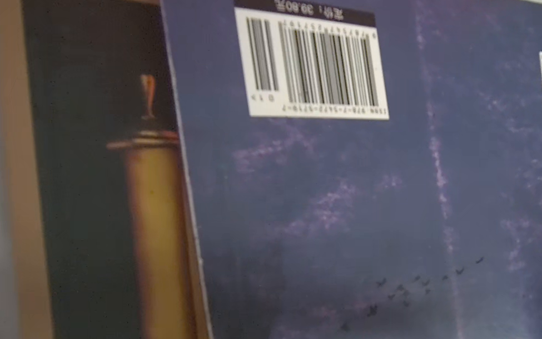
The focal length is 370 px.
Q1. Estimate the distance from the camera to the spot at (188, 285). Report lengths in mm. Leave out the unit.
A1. 111

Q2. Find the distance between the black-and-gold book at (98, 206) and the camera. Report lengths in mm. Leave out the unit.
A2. 108

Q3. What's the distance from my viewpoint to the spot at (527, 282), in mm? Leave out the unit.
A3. 113

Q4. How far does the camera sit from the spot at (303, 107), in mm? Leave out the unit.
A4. 109

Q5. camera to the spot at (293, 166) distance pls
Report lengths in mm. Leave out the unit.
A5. 105

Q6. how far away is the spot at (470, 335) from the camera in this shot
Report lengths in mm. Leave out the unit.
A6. 106

